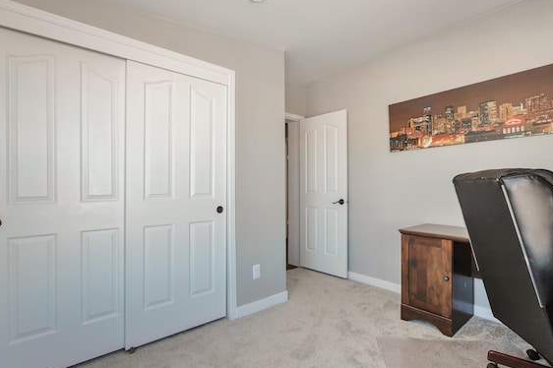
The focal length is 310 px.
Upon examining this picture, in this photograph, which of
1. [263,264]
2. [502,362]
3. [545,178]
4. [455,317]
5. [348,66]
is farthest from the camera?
[348,66]

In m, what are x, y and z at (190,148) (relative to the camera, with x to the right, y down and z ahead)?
(-0.64, -0.27, 2.36)

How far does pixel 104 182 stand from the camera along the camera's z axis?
2068mm

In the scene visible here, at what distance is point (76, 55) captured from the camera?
1.97 m

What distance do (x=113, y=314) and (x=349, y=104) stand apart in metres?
2.88

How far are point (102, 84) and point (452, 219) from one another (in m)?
2.80

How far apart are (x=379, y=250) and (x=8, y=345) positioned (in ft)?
9.42

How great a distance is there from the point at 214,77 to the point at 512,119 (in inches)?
88.8

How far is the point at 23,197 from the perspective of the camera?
183 cm

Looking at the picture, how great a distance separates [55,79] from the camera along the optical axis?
190 centimetres

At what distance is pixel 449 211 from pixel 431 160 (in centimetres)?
46

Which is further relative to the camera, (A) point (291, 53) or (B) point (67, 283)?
(A) point (291, 53)

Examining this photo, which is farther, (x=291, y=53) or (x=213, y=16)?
(x=291, y=53)

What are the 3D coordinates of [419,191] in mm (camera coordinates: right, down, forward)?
(1309, 67, 2786)

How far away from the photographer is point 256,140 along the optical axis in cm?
270

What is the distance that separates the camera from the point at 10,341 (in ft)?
5.91

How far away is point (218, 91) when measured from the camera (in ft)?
8.17

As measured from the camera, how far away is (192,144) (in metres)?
2.37

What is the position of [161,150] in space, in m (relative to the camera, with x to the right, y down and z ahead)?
(-0.81, -0.24, 2.24)

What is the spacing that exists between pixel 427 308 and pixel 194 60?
2.54 meters

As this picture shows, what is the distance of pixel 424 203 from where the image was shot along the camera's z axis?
108 inches

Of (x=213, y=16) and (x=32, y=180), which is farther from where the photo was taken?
(x=213, y=16)

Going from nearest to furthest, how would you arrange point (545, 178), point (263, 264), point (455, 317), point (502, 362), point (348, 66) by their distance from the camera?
point (545, 178) → point (502, 362) → point (455, 317) → point (263, 264) → point (348, 66)
